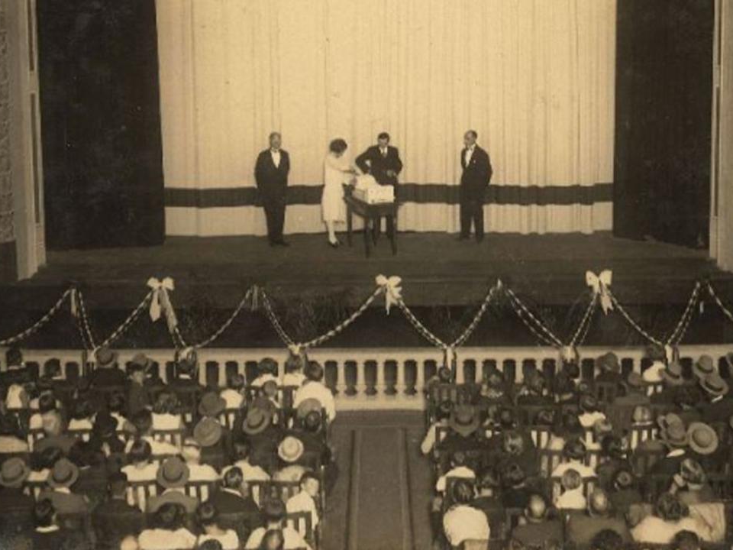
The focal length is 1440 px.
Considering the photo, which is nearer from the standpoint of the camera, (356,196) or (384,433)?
(384,433)

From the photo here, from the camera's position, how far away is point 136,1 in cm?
1990

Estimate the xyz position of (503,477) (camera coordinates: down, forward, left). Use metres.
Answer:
(1.39, 9.89, -0.94)

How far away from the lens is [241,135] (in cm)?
2177

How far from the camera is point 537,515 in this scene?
365 inches

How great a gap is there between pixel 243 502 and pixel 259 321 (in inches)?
297

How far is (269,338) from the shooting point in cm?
1695

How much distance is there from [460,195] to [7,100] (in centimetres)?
679

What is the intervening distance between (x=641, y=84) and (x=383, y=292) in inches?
229

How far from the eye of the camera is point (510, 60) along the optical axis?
21747 millimetres

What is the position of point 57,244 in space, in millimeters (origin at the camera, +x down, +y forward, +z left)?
(-427, 19882, 4265)

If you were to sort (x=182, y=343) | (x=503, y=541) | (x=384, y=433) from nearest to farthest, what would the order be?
1. (x=503, y=541)
2. (x=384, y=433)
3. (x=182, y=343)

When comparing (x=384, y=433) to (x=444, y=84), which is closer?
(x=384, y=433)

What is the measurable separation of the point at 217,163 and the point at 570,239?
214 inches

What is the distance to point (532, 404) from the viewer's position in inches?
455

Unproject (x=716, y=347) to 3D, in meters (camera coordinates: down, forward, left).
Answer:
(0.74, 14.72, -3.58)

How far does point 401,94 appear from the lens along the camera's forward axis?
864 inches

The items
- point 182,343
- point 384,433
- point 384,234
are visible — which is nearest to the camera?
point 384,433

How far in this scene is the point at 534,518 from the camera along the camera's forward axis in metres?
9.29

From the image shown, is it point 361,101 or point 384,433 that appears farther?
point 361,101

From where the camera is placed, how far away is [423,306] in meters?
17.2

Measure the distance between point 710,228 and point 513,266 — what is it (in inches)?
109

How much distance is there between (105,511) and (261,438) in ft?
5.40
